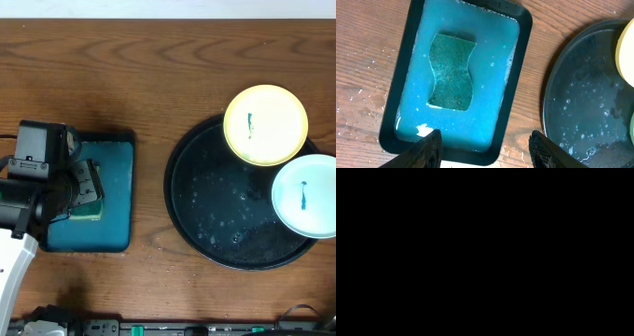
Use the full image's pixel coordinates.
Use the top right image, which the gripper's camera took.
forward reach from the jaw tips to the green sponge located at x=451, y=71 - 157 mm.
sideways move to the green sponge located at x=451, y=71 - Left 55 mm.
